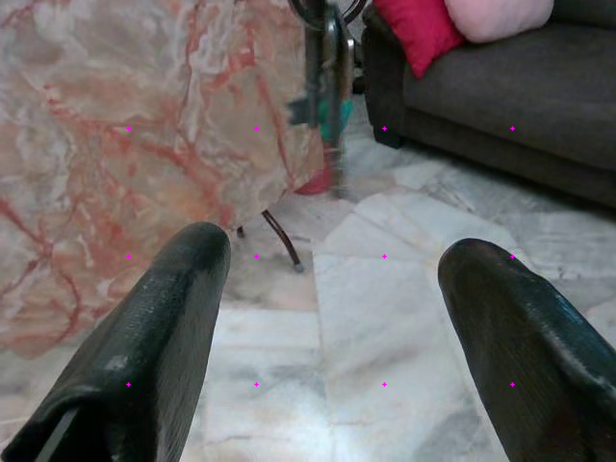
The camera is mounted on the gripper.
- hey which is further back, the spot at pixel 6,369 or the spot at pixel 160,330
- The spot at pixel 6,369, it's more distant.
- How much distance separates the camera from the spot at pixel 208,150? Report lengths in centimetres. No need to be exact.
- About 85 cm.
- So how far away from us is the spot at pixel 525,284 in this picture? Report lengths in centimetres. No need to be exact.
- Estimated at 7 cm.
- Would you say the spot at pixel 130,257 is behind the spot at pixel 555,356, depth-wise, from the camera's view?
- Yes
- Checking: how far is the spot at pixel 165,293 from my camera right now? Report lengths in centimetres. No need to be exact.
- Around 7 cm.
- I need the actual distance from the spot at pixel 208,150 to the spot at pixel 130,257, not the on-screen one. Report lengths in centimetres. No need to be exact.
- About 28 cm, straight-line.
